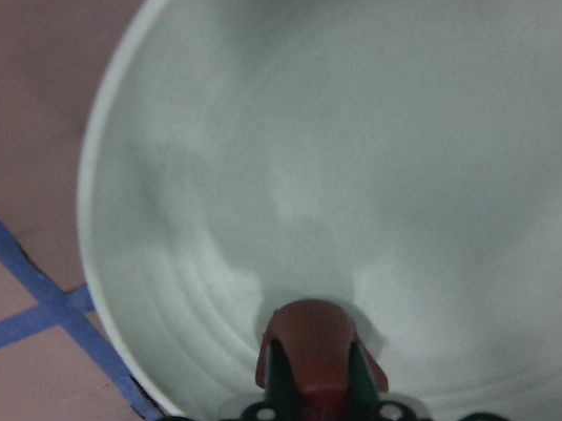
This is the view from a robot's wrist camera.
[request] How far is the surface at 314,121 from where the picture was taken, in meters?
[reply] 0.128
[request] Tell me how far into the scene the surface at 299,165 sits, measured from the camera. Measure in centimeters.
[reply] 13.4
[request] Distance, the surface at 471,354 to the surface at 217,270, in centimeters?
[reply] 9.6
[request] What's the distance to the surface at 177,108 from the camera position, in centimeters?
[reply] 11.6
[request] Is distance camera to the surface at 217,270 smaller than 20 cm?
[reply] Yes.
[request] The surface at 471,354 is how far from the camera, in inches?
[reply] 6.9
